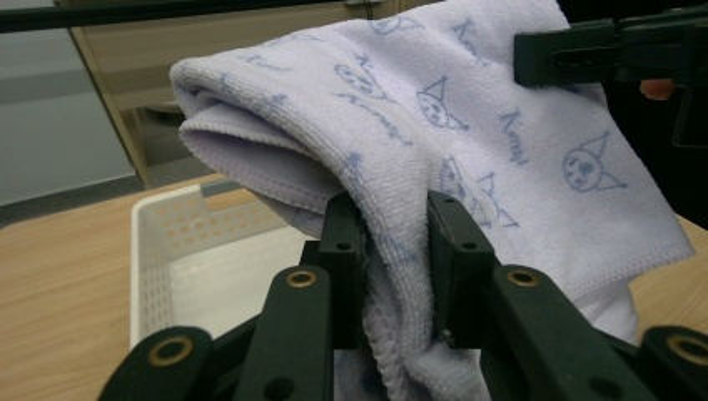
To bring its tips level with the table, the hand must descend 239 millimeters.
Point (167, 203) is 76 millimeters above the table.
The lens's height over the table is 317 millimeters.
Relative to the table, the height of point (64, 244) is 0 millimeters.
